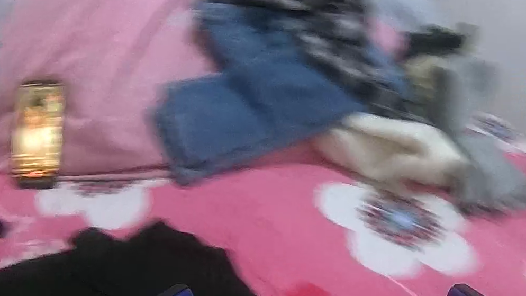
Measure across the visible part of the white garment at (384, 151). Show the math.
Physical span ~ 26.3 cm
Endpoints: (314, 139), (466, 166)
Apparent span = sqrt((466 - 314)**2 + (166 - 139)**2) = 154 px
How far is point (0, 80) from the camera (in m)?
0.423
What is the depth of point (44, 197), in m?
0.457
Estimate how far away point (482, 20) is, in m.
1.540
